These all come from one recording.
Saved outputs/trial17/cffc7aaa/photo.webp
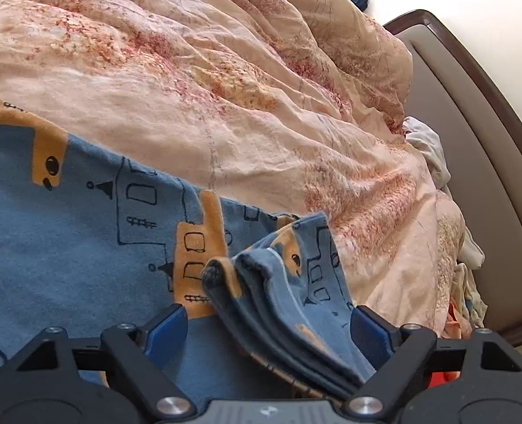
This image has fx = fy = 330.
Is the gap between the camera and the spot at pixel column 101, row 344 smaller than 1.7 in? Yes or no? no
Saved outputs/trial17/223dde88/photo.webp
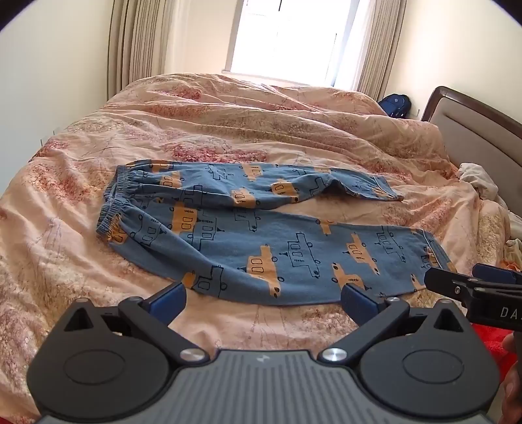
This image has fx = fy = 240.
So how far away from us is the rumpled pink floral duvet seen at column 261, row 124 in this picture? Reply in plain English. Around 29.1 in.
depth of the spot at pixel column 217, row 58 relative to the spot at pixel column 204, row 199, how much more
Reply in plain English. Depth difference is 68.4 in.
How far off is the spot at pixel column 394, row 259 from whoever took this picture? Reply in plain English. The depth is 15.6 in.
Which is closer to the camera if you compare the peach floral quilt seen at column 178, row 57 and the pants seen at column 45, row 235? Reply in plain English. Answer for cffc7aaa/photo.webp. The pants is in front.
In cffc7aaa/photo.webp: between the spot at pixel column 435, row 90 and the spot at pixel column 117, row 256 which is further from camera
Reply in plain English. Farther: the spot at pixel column 435, row 90
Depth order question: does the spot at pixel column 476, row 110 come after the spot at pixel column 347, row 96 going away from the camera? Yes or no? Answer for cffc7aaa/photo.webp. yes
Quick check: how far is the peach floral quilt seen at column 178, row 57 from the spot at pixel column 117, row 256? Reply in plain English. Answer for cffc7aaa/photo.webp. I get 7.6 in.
